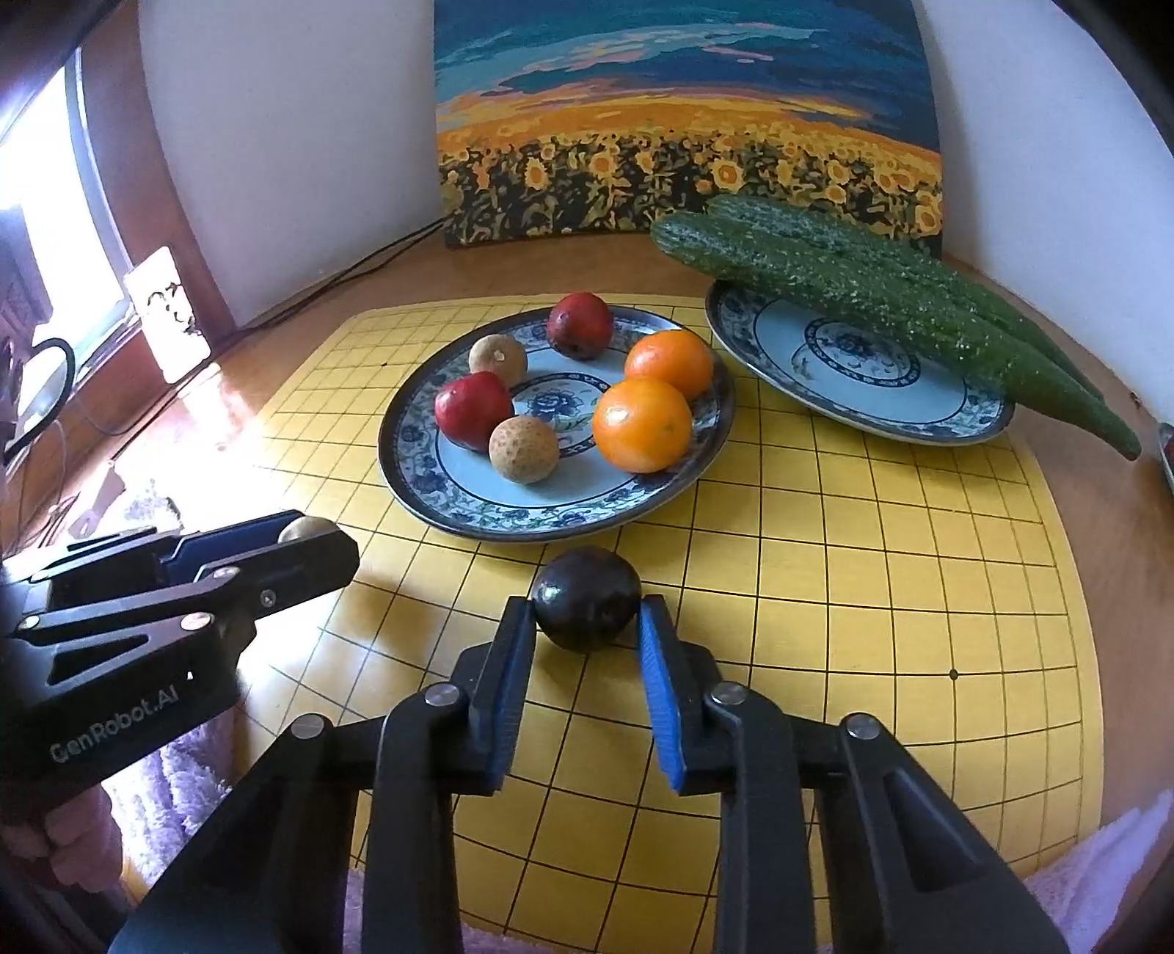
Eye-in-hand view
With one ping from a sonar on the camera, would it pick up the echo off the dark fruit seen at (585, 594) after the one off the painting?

No

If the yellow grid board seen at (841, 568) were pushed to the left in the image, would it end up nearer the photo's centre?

Yes

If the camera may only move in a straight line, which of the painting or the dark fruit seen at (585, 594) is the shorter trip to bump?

The dark fruit

